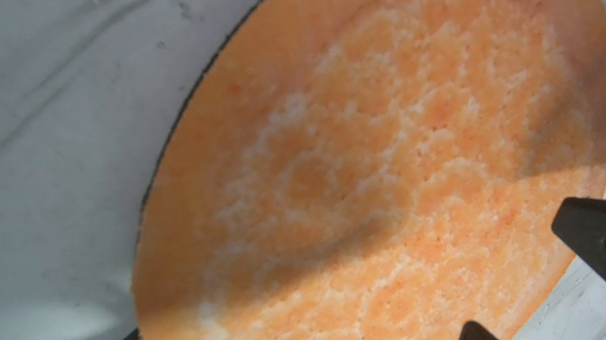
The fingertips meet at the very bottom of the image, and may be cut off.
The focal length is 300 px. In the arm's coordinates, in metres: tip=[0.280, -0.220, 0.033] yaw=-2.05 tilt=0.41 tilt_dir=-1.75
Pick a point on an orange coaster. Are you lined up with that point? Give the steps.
Orange coaster: at (406, 107)
Spot straight below the gripper: (304, 312)
Error right in the image ≈ 0.033 m
Error up in the image ≈ 0.064 m
Image right, in the arm's axes = (cos(yaw), sin(yaw)) = (cos(-2.05), sin(-2.05)) = (-0.461, -0.887)
Image up, in the arm's axes = (-sin(yaw), cos(yaw)) = (0.887, -0.461)
Move = error right × image right + error up × image up = 0.033 × (-0.461, -0.887) + 0.064 × (0.887, -0.461) = (0.042, -0.059) m
New position = tip + move = (0.280, -0.220) + (0.042, -0.059) = (0.322, -0.279) m
Distance to move = √(0.042² + (-0.059)²) = 0.072 m
Lined up (within 0.02 m)? 0.072 ≥ 0.02, so no
